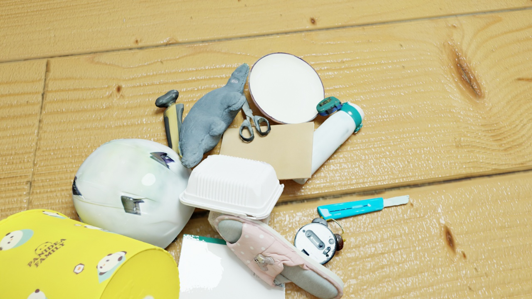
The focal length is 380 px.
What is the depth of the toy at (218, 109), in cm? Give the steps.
Edge pixels: (246, 63), (181, 160)
Actual size parallel to the image plane ~ 25.8 cm
Apparent size = sqrt((246 - 181)**2 + (160 - 63)**2) = 117 px
Depth = focal length * actual size / apparent size = 380 * 25.8 / 117 = 83.8 cm
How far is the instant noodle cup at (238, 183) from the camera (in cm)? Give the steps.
Edge pixels: (189, 176), (281, 194)
Actual size parallel to the image plane ~ 17.4 cm
Apparent size = sqrt((281 - 189)**2 + (194 - 176)**2) = 94 px
Depth = focal length * actual size / apparent size = 380 * 17.4 / 94 = 70.3 cm
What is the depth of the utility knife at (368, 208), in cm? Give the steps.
Edge pixels: (318, 213), (408, 201)
Actual size parallel to the image plane ~ 19.3 cm
Apparent size = sqrt((408 - 318)**2 + (213 - 201)**2) = 91 px
Depth = focal length * actual size / apparent size = 380 * 19.3 / 91 = 80.6 cm
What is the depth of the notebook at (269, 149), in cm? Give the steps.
Edge pixels: (219, 154), (312, 146)
Actual size parallel to the image plane ~ 20.2 cm
Apparent size = sqrt((312 - 219)**2 + (154 - 146)**2) = 93 px
Depth = focal length * actual size / apparent size = 380 * 20.2 / 93 = 82.5 cm
